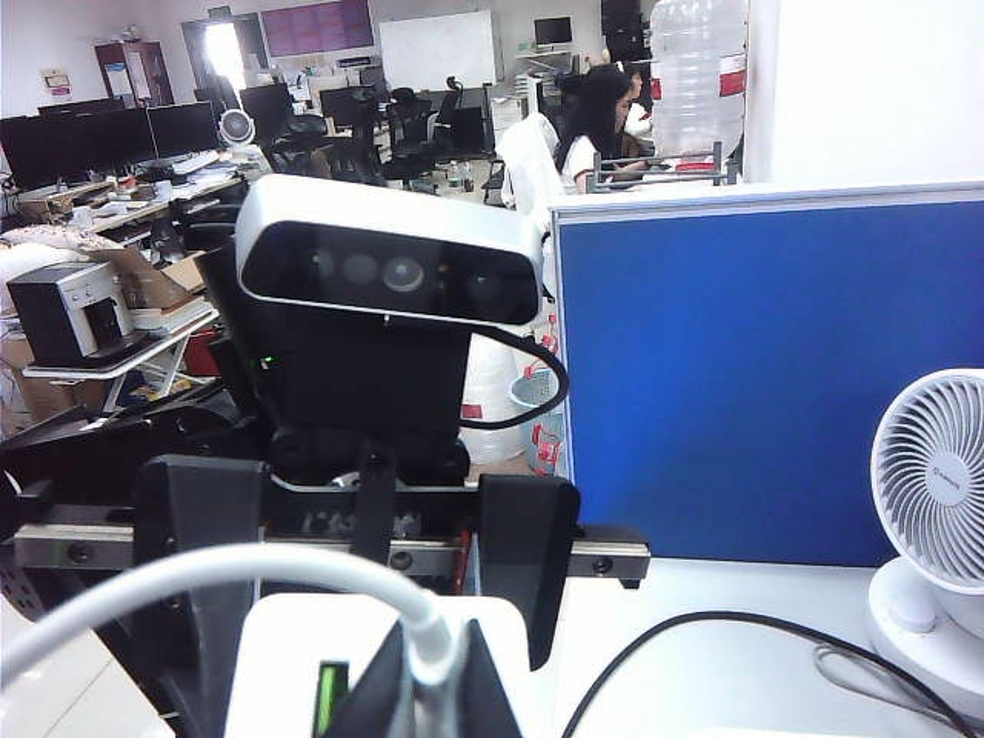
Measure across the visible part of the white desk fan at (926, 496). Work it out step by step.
Real size ≈ 26.3 cm
Edges: (926, 377), (926, 683)
Size in the image = 683 − 377 = 306 px
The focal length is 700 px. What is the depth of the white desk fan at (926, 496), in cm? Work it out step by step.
Distance from the camera = focal length × real size / size in the image = 700 × 26.3 / 306 = 60.2 cm
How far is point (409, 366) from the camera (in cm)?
20.4
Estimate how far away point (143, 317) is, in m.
2.548
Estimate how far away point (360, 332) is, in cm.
19.8
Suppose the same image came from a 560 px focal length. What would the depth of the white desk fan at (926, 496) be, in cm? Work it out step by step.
Distance from the camera = focal length × real size / size in the image = 560 × 26.3 / 306 = 48.1 cm
